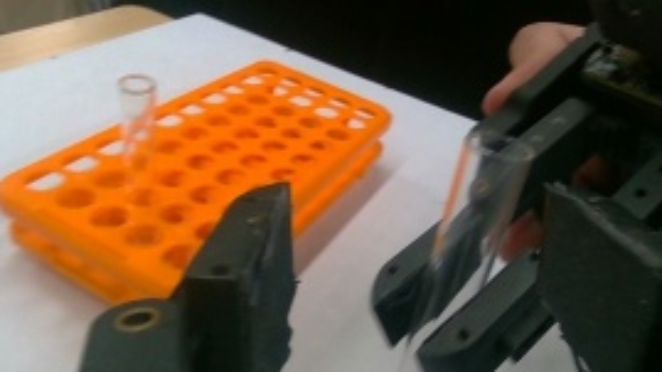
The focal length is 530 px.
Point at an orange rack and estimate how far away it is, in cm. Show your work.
Position in the image: (267, 126)
Endpoints: (39, 257), (371, 101)
Span in pixels = sqrt((371 - 39)^2 + (257 - 101)^2) = 367 px
Real span: about 24.8 cm
Depth = focal length * real span / span in pixels = 530 * 24.8 / 367 = 35.8 cm
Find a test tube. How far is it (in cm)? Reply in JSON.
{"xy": [495, 156], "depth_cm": 11.1}
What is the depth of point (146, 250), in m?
0.25
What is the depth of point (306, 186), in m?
0.31
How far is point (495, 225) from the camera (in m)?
0.12
